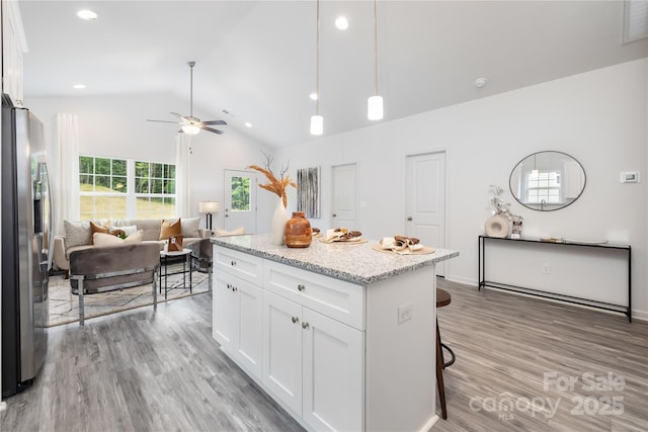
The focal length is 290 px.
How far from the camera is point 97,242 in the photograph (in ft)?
13.4

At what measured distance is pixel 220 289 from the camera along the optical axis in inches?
89.7

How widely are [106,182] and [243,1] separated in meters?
4.39

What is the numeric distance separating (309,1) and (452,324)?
371 centimetres

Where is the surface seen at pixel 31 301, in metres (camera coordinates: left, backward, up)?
(1.87, -1.88, -0.55)

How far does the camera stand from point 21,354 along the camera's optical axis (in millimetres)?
1818

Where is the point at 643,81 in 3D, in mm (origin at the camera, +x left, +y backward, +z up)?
(-3173, -2922, 1338)

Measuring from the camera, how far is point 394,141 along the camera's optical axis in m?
5.04

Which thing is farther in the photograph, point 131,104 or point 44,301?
point 131,104

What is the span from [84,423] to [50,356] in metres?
1.05

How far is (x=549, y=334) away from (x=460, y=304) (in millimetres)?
893

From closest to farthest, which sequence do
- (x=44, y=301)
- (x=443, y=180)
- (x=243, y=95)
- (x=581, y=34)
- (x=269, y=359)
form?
(x=269, y=359) < (x=44, y=301) < (x=581, y=34) < (x=443, y=180) < (x=243, y=95)

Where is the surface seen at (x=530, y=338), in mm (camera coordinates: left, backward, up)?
(-1792, -2559, -1066)

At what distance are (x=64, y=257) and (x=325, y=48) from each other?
499cm

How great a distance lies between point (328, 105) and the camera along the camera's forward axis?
507 centimetres

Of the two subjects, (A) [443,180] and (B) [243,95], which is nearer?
(A) [443,180]

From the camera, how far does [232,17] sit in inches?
144

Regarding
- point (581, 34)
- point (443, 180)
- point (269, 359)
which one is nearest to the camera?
point (269, 359)

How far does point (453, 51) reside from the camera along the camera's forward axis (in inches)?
132

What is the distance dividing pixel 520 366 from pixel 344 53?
3.80 m

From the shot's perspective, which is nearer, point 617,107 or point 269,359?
point 269,359

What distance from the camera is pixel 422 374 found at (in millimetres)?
1518

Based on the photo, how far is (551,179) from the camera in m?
3.50
